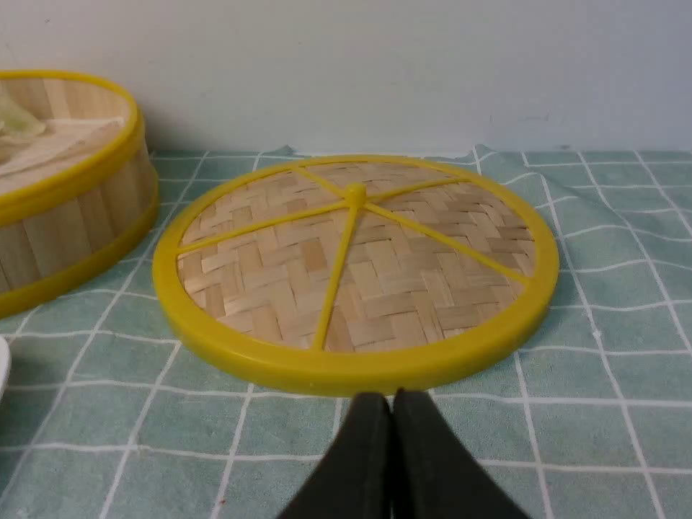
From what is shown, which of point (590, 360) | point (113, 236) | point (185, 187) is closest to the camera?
point (590, 360)

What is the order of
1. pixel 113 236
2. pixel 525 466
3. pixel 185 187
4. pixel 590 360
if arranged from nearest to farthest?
pixel 525 466, pixel 590 360, pixel 113 236, pixel 185 187

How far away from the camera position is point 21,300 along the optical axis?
1.303ft

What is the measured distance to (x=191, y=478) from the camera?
290mm

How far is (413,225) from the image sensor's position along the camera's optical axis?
0.402m

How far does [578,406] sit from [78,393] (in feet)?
0.819

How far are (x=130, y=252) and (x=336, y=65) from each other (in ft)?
0.726

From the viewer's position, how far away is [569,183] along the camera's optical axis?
0.510 m

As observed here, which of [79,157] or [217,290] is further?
[79,157]

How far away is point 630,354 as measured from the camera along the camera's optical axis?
1.138 ft

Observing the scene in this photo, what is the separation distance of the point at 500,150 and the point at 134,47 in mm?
314

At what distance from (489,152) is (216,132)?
0.236 meters

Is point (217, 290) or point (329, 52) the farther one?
point (329, 52)

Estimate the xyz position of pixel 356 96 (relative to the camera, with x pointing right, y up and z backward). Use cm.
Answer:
(0.9, 13.5, -54.6)

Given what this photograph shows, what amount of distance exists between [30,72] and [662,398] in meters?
0.518

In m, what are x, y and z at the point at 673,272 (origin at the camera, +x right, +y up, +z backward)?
(0.205, -0.008, -0.403)

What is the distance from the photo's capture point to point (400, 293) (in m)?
0.360

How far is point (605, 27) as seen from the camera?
1.634 ft

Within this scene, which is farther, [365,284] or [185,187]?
[185,187]

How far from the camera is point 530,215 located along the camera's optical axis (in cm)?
44.0

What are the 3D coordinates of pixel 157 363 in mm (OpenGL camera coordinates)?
(-101, -56, -354)

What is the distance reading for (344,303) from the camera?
35.6 cm

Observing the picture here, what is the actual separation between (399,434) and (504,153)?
49.5cm
